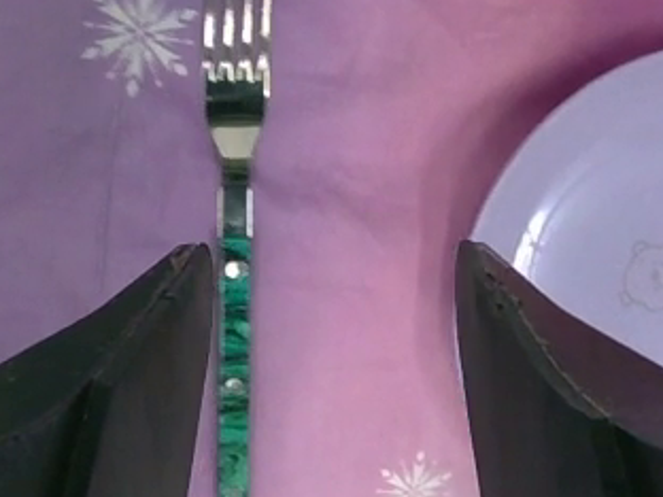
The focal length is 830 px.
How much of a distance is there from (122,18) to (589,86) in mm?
172

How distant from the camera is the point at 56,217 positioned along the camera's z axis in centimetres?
30.0

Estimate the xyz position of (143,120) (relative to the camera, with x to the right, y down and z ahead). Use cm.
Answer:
(-6.8, -4.7, 29.7)

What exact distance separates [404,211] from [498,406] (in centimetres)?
20.6

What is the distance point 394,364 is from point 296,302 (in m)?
0.048

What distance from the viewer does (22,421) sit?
0.248 ft

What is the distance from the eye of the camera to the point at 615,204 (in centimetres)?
33.3

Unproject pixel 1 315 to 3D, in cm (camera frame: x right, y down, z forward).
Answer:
(-12.1, 2.4, 30.6)

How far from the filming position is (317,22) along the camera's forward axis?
11.79 inches

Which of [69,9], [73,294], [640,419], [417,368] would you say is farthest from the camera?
[417,368]

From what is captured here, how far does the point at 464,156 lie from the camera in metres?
0.319

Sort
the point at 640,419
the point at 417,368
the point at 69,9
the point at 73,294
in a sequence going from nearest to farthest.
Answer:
1. the point at 640,419
2. the point at 69,9
3. the point at 73,294
4. the point at 417,368

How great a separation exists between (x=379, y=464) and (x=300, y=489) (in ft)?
0.109

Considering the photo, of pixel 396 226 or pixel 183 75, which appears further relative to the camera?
pixel 396 226

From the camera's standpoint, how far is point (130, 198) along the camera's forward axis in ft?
0.994

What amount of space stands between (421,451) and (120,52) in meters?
0.199

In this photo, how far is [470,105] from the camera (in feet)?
1.033

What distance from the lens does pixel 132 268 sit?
1.016ft

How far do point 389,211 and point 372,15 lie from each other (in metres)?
0.074

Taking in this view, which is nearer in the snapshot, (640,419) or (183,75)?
(640,419)

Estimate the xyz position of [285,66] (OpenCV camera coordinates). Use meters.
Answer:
(-0.017, -0.067, 0.301)

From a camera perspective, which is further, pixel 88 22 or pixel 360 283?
pixel 360 283

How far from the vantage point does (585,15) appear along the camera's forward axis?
31.5 cm
